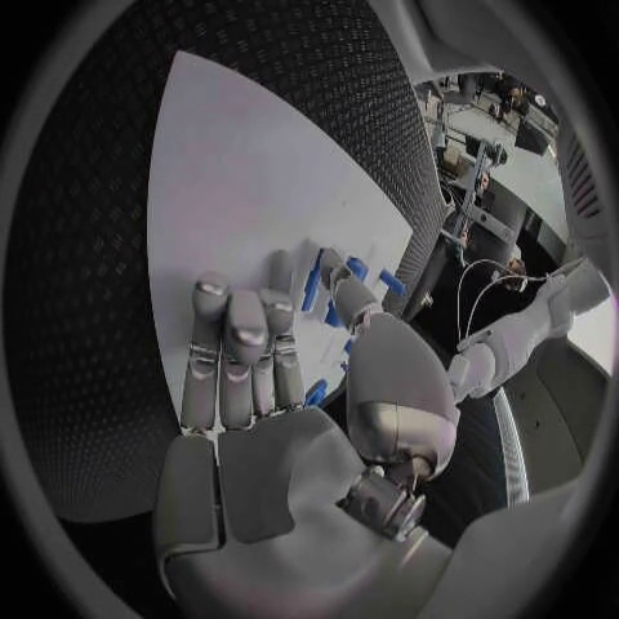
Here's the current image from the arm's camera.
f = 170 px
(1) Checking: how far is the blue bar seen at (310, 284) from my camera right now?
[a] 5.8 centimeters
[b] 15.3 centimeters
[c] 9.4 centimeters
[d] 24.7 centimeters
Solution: [b] 15.3 centimeters
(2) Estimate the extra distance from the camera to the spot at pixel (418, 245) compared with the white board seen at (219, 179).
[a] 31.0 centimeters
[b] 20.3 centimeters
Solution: [a] 31.0 centimeters
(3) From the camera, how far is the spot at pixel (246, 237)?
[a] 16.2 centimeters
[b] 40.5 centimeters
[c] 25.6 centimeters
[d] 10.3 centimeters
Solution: [d] 10.3 centimeters
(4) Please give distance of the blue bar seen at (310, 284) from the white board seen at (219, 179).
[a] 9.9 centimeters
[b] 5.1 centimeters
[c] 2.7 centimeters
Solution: [a] 9.9 centimeters
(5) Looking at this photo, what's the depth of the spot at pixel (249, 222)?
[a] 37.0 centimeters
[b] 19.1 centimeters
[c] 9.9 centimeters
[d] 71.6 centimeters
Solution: [c] 9.9 centimeters
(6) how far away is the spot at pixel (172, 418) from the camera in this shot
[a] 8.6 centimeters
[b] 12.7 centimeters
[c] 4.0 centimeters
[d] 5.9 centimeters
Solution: [b] 12.7 centimeters
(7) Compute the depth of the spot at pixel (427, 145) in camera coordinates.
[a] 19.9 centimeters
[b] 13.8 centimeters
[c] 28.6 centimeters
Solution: [a] 19.9 centimeters
